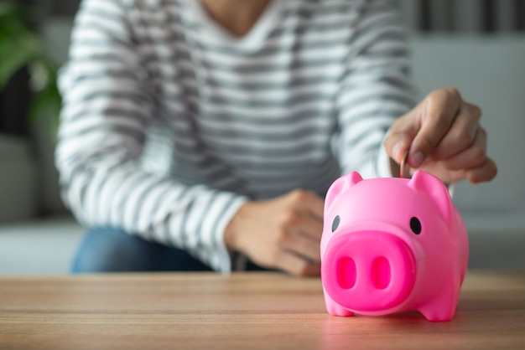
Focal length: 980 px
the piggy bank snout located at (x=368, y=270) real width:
67 mm
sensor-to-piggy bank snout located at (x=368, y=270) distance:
697 mm
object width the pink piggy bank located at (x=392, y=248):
112 mm
